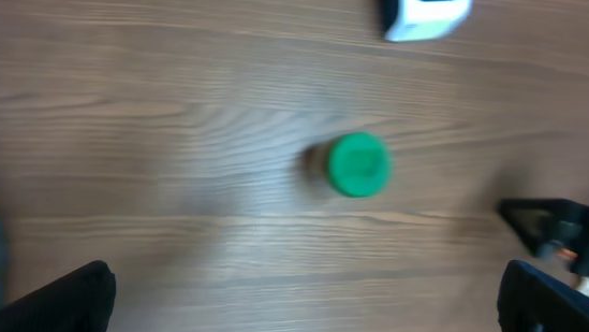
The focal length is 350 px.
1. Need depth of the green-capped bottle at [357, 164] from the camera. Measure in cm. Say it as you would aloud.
thirty-five centimetres
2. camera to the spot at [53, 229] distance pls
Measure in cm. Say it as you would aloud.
thirty-five centimetres
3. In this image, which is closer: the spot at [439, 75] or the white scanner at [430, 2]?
the white scanner at [430, 2]
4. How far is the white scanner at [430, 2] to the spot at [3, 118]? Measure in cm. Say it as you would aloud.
forty-eight centimetres
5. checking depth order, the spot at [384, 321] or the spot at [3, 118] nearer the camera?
the spot at [3, 118]
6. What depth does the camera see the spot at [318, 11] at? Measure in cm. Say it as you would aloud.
forty-three centimetres
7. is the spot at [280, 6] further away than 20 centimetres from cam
yes
